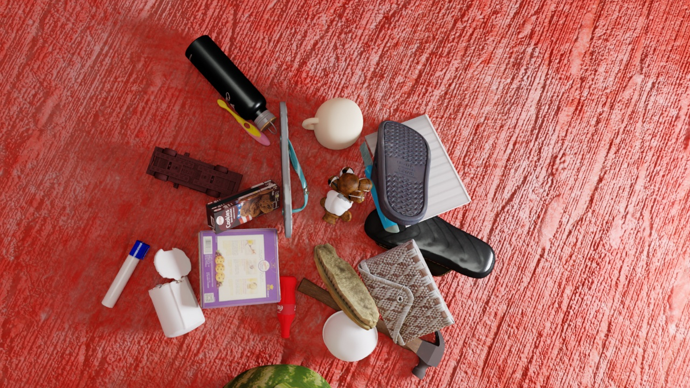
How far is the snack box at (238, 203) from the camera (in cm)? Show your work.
Edge pixels: (207, 220), (280, 192)
Real size ≈ 14.9 cm
Size in pixels = √((280 - 207)² + (220 - 192)²) = 78 px
Focal length ≈ 490 px
Distance from the camera = focal length × real size / size in pixels = 490 × 14.9 / 78 = 93.6 cm
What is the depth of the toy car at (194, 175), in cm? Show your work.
Edge pixels: (150, 159), (238, 190)
Real size ≈ 17.9 cm
Size in pixels = √((238 - 150)² + (190 - 159)²) = 93 px
Distance from the camera = focal length × real size / size in pixels = 490 × 17.9 / 93 = 94.3 cm
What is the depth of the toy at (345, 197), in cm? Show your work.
Edge pixels: (354, 171), (323, 220)
Real size ≈ 11.5 cm
Size in pixels = √((354 - 323)² + (220 - 171)²) = 58 px
Distance from the camera = focal length × real size / size in pixels = 490 × 11.5 / 58 = 97.2 cm
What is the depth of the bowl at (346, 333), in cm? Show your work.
Edge pixels: (323, 326), (373, 350)
Real size ≈ 10.9 cm
Size in pixels = √((373 - 323)² + (350 - 326)²) = 55 px
Distance from the camera = focal length × real size / size in pixels = 490 × 10.9 / 55 = 97.1 cm
